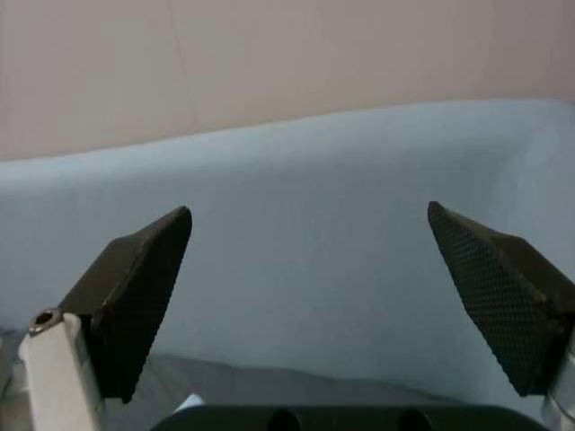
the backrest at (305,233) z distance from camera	20.2 in
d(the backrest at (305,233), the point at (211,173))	7.7 in
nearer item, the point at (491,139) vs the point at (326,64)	the point at (491,139)
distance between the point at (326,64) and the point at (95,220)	22.7 in
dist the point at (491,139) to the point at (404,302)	8.9 in
